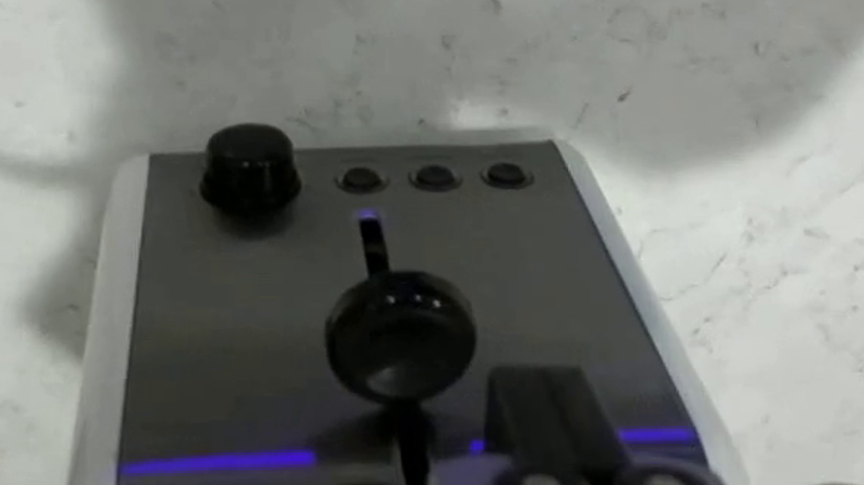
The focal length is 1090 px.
<question>What's the straight distance from the dial at [252, 169] over to the buttons at [435, 178]?</question>
<answer>About 5.8 cm.</answer>
<question>How wide should I open the fingers to get around the dial?</question>
<answer>Just about 2.7 cm.</answer>
<question>Guess how far the buttons is from the lens.</question>
<answer>32.5 cm.</answer>
